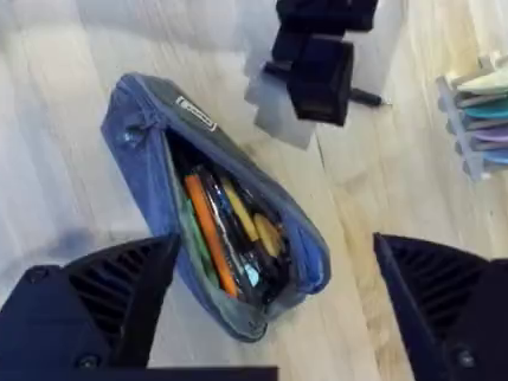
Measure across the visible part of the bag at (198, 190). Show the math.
True size ≈ 23.0 cm
Edges: (116, 88), (291, 307)
Size in the image = √((291 - 116)² + (307 - 88)²) = 280 px
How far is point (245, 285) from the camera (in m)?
0.383
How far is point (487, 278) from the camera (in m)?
0.139
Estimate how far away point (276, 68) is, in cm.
40.7
